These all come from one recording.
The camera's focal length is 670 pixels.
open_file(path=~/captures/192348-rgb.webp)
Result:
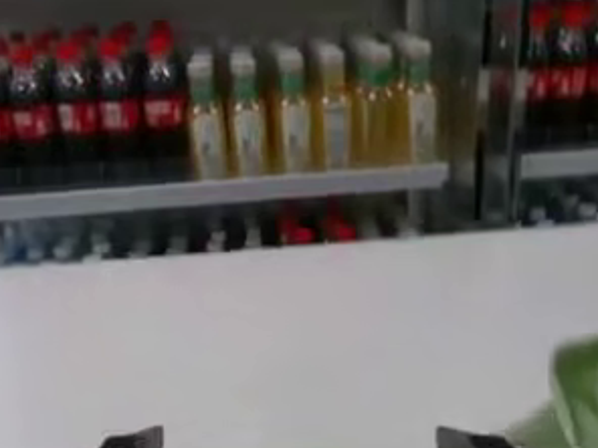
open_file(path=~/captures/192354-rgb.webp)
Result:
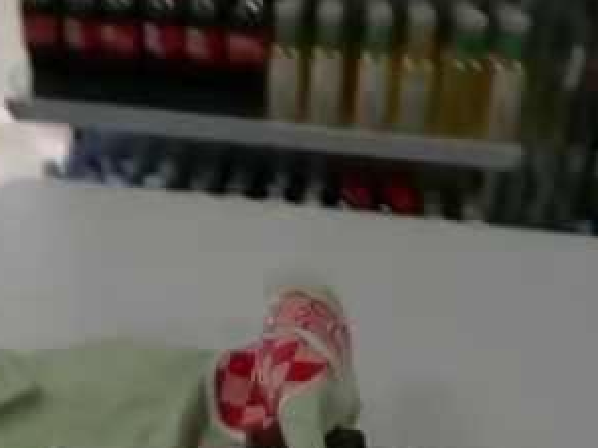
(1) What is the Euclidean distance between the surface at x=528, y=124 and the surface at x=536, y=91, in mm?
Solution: approx. 51 mm
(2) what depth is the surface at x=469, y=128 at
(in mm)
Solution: approx. 1136 mm
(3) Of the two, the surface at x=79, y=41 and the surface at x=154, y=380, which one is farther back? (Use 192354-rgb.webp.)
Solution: the surface at x=79, y=41
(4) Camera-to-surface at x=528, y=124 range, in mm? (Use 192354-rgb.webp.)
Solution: approx. 1105 mm
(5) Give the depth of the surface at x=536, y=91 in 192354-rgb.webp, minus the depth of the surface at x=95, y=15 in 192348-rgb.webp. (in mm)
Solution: -234 mm
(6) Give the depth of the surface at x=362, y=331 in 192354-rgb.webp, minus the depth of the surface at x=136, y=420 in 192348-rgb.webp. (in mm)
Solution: 76 mm
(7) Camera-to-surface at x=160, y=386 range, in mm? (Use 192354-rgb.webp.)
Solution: approx. 360 mm
